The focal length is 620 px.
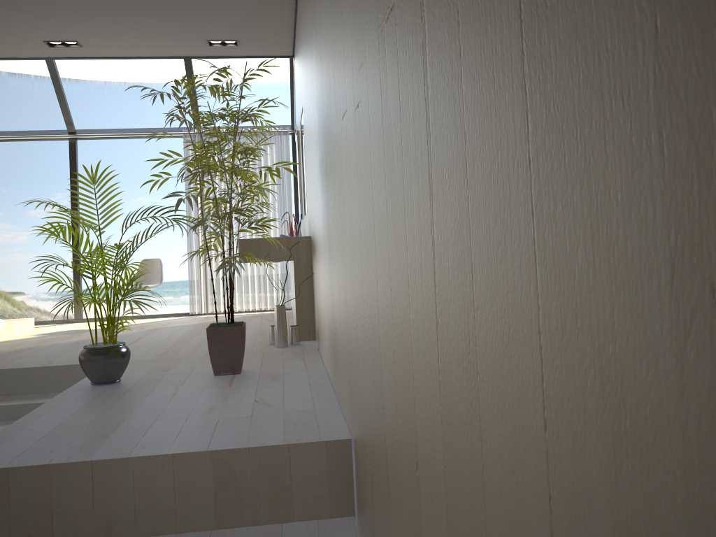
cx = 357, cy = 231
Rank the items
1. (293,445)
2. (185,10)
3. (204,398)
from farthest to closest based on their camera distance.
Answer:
(185,10) > (204,398) > (293,445)

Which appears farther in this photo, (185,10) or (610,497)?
(185,10)

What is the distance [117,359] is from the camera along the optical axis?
324 cm

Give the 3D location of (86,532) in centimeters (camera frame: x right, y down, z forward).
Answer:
(-89, 98, 202)

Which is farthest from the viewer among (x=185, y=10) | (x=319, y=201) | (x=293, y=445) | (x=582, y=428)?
(x=185, y=10)

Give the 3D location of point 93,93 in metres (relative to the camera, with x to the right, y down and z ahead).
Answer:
(-7.05, -3.68, 16.49)

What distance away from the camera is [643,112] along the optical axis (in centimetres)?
37

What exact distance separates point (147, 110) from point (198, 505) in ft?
53.6

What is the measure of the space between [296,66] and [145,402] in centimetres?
392

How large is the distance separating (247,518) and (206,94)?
53.8 feet

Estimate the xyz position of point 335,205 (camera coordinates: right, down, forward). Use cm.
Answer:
(-9, -10, 245)

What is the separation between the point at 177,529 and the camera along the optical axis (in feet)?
6.74

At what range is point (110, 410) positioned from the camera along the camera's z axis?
2.70 m

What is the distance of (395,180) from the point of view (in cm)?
117

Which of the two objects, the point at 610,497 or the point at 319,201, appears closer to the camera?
the point at 610,497

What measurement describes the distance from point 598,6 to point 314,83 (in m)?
3.11

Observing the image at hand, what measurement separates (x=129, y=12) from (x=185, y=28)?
1.79ft

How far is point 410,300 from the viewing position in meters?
1.07

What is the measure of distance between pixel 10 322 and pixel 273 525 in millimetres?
4821

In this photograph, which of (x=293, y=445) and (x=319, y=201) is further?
(x=319, y=201)

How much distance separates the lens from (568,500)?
0.49 metres

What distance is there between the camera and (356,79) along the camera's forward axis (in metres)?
1.66

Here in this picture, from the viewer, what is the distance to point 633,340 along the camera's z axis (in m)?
0.39
